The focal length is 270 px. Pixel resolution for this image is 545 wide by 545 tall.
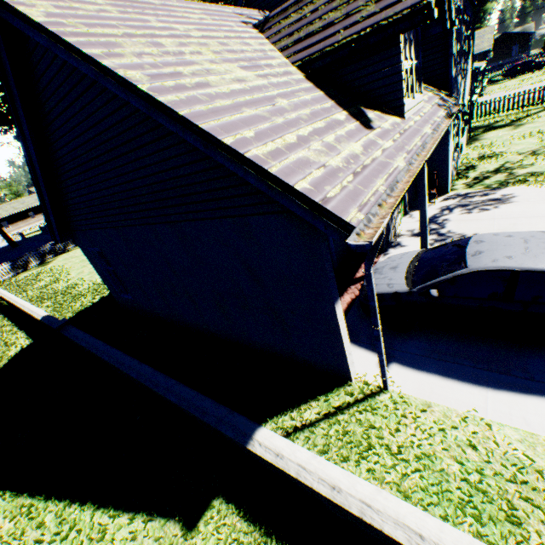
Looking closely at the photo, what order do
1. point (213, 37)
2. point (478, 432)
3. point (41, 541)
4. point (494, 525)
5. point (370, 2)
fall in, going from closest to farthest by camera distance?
point (494, 525) < point (478, 432) < point (41, 541) < point (370, 2) < point (213, 37)

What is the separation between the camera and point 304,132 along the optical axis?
13.1 feet

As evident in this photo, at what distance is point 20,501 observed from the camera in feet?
17.0

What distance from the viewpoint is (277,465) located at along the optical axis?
12.0 feet

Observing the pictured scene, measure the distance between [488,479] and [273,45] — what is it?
30.5 feet

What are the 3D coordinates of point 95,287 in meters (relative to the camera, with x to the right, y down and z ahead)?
(-9.28, 0.78, 14.31)

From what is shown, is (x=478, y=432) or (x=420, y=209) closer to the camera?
(x=478, y=432)

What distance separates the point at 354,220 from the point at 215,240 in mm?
2978

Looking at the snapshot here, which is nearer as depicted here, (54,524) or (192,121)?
(192,121)

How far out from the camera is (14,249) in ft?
132

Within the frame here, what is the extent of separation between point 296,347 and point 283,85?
506 cm

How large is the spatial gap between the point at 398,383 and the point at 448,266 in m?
2.37

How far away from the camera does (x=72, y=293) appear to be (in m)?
14.7

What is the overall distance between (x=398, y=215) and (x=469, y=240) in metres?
4.16

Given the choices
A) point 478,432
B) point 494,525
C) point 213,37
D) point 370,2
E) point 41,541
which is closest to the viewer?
point 494,525

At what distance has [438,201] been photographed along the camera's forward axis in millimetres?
11023

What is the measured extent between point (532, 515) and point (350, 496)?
2.12m

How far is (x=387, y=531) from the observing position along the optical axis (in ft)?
9.17

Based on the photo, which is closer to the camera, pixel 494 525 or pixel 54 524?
pixel 494 525

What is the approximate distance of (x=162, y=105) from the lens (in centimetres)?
339

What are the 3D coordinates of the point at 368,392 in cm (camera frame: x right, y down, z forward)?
(175, 219, 499)

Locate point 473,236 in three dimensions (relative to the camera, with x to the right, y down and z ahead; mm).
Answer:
(4065, -734, 5523)

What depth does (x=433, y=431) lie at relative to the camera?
4141 millimetres
